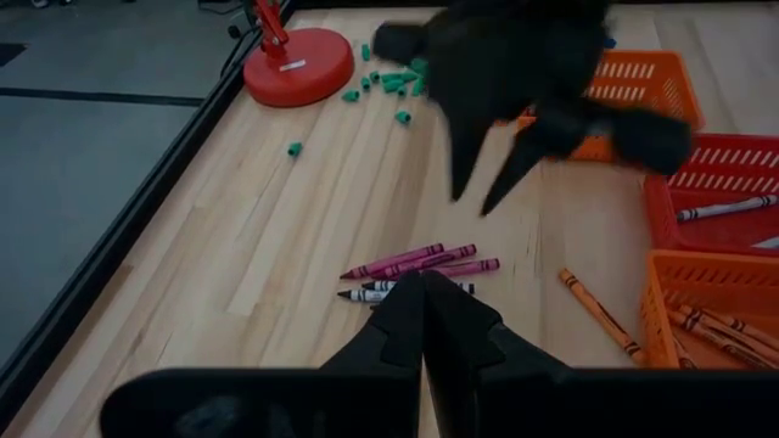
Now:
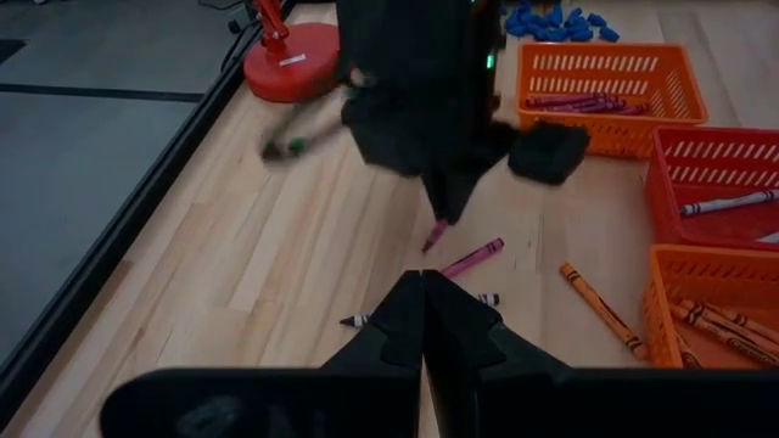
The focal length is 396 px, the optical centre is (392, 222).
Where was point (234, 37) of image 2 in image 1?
[234, 42]
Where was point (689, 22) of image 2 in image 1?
[686, 29]
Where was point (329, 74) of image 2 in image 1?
[329, 79]
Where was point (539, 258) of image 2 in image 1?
[538, 263]
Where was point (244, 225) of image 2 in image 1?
[244, 229]
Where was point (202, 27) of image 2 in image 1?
[203, 31]
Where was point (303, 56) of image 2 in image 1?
[303, 61]
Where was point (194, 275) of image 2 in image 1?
[194, 279]
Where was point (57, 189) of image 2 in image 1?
[57, 192]
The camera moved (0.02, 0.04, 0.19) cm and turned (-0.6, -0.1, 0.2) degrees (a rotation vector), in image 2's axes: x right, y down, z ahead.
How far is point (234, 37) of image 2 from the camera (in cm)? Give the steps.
In image 1: (234, 42)
Lens distortion: small
With the camera's turn undone = (234, 42) rotated by (0.6, 0.1, -0.2) degrees = (233, 38)
Disparity in x = 233 - 234 = -1 px, too small to triangulate
Depth ≈ 239.5 cm
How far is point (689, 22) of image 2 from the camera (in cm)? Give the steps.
In image 1: (686, 29)
Lens distortion: small
With the camera's turn undone = (686, 29) rotated by (0.6, 0.1, -0.2) degrees = (688, 23)
Disparity in x = 688 - 689 = -1 px, too small to triangulate
Depth ≈ 48.7 cm
